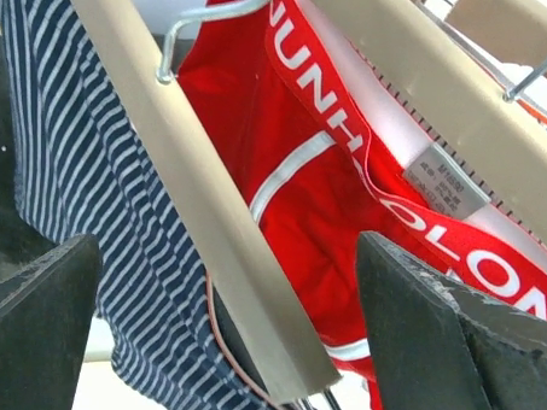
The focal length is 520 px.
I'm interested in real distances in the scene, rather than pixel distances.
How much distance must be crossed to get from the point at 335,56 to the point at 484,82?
0.243 ft

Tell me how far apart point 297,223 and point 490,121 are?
0.546 ft

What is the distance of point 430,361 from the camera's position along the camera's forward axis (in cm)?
9.4

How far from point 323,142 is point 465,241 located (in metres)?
0.084

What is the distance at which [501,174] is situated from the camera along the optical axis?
0.626 ft

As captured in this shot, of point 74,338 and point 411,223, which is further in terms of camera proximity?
point 411,223

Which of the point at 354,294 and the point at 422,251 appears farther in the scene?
the point at 354,294

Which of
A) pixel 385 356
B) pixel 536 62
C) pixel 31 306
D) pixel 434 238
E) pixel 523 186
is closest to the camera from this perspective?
pixel 31 306

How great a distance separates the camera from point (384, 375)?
0.124 m

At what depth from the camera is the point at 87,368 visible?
0.537m

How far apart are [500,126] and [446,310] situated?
11.3 cm

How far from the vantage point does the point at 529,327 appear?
84 mm

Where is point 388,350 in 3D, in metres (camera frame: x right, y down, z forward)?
(0.025, 0.032, 0.120)

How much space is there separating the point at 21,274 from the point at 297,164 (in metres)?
0.203

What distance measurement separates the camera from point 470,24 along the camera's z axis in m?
0.225

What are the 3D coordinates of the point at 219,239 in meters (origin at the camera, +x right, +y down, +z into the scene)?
(-0.015, 0.009, 0.139)

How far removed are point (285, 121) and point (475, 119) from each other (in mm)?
110

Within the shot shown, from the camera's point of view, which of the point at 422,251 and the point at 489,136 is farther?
the point at 422,251

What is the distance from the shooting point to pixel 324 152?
28.0 centimetres

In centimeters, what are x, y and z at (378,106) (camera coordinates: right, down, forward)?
(4.6, -4.4, 23.4)

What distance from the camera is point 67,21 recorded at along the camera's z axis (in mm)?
162

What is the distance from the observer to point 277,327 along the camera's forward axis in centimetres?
13.8

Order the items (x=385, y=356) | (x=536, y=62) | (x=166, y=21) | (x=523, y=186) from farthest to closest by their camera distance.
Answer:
(x=166, y=21)
(x=536, y=62)
(x=523, y=186)
(x=385, y=356)
